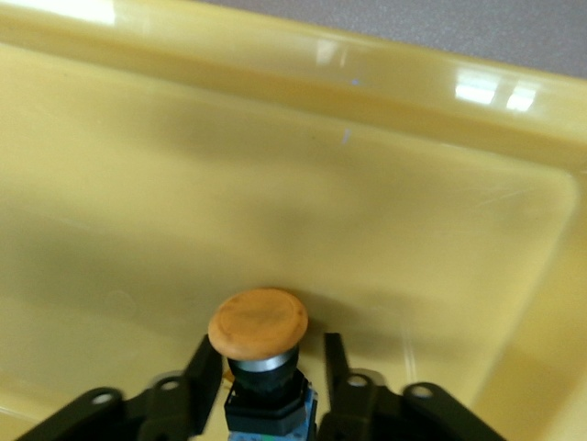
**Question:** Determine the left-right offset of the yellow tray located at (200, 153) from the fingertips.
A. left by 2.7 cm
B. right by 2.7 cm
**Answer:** A.

